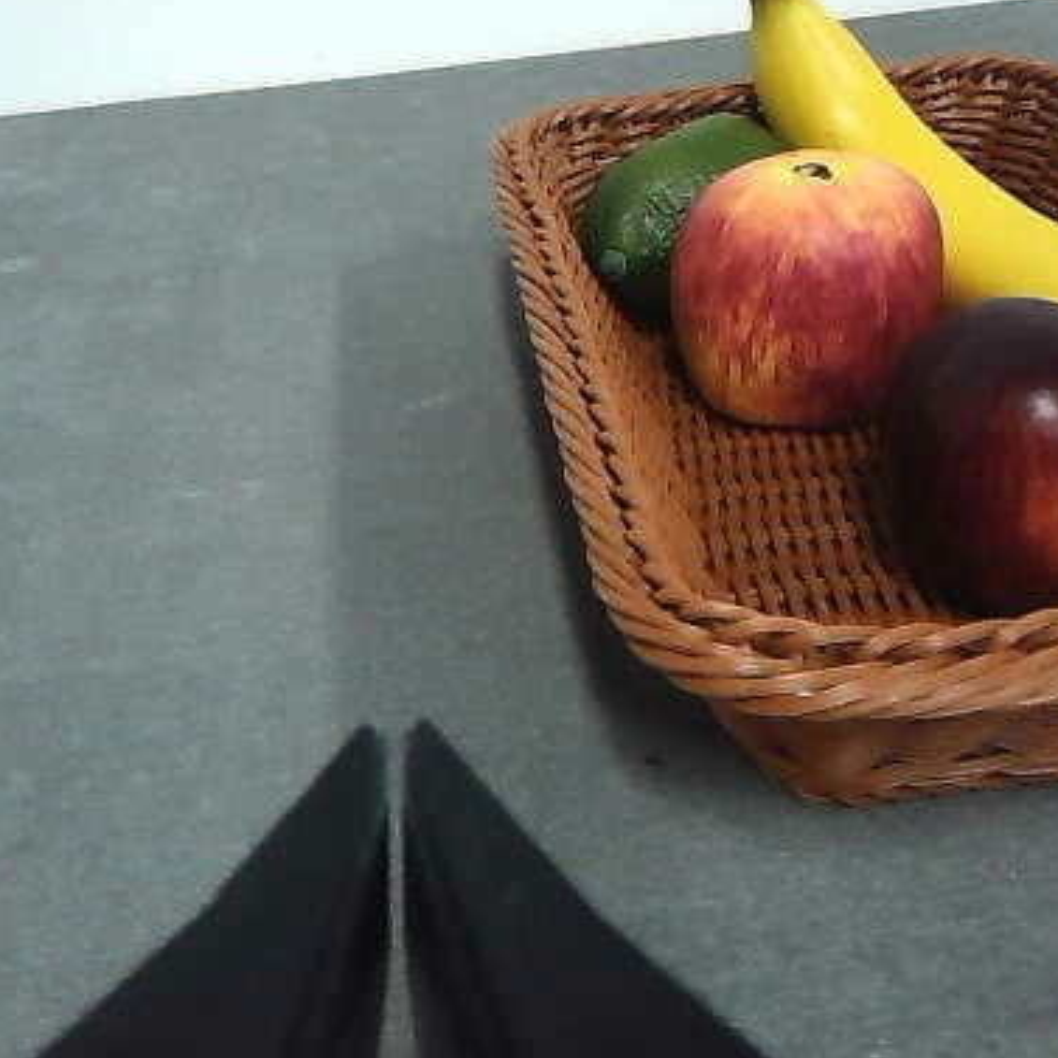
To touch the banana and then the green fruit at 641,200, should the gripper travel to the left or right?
Left.
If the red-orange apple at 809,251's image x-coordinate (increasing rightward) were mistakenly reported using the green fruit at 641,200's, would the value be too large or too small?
Too small.
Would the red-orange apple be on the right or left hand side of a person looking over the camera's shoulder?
Right.
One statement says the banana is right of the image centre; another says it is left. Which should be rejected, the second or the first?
The second.
